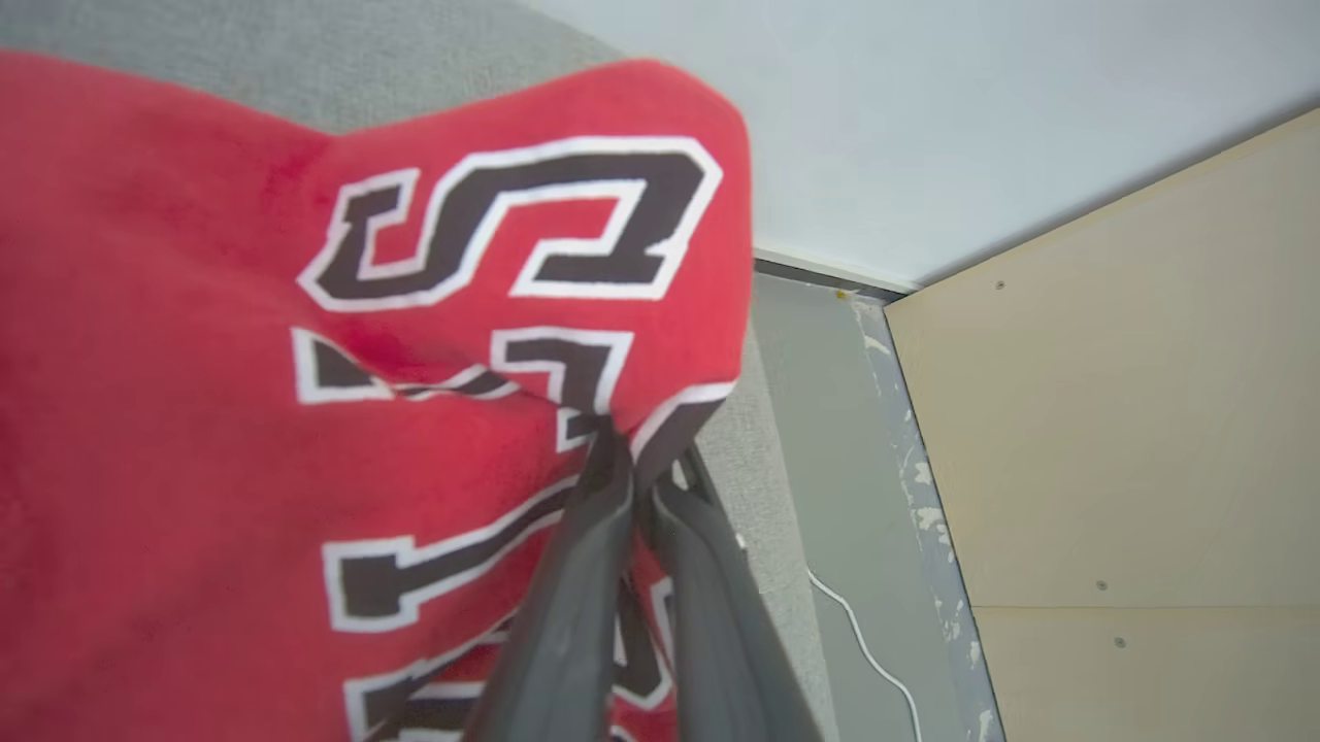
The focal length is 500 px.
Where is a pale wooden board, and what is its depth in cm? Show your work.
Location: (1111, 377)
Edges: (1103, 208), (1103, 605)
Apparent size = 605 - 208 = 397 px
Real size ≈ 60.1 cm
Depth = focal length · real size / apparent size = 500 · 60.1 / 397 = 75.7 cm
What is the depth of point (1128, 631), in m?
0.716
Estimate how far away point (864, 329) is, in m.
0.960
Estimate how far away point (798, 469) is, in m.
0.738
